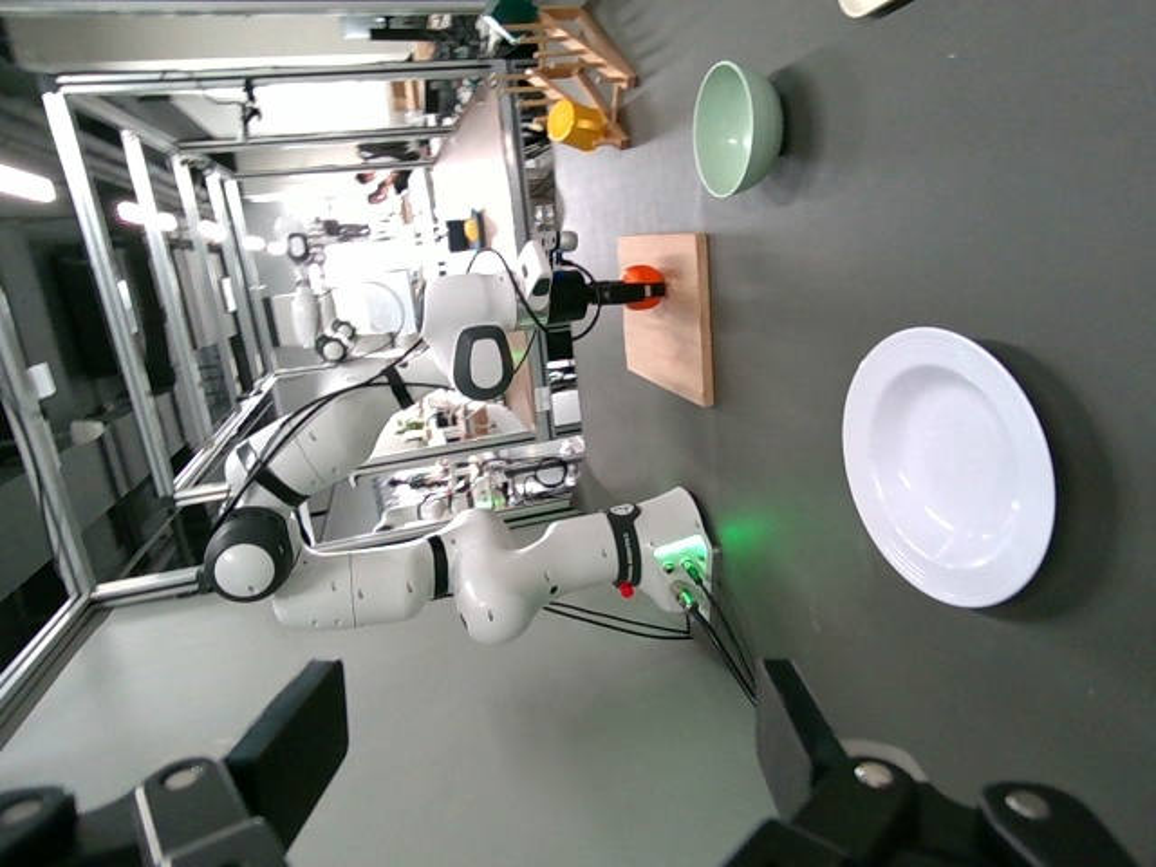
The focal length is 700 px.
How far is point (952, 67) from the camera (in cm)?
50.5
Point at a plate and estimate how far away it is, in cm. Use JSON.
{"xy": [949, 466], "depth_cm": 56.0}
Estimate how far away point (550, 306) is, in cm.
100.8
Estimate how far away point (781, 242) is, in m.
0.76
